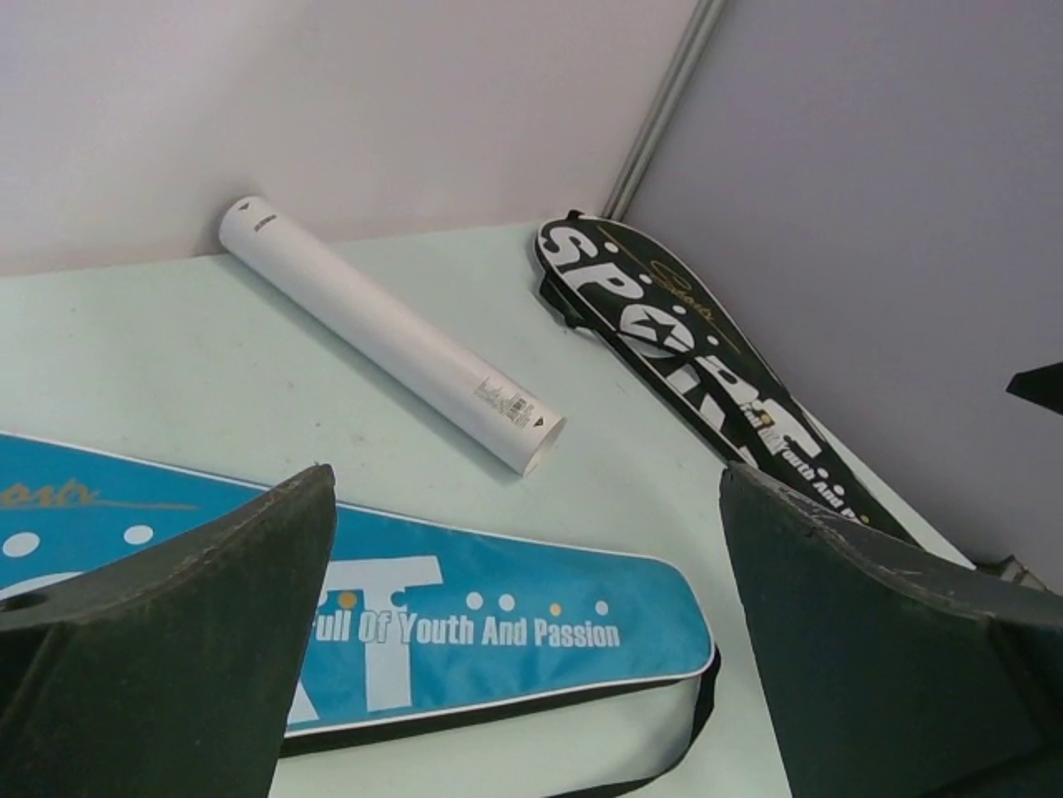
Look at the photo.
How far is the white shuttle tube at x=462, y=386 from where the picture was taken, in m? 0.583
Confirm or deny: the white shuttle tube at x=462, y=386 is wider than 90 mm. No.
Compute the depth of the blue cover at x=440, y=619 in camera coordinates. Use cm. 44.1
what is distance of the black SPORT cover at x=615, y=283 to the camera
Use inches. 33.5
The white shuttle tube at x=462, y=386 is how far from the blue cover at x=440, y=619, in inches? 8.5
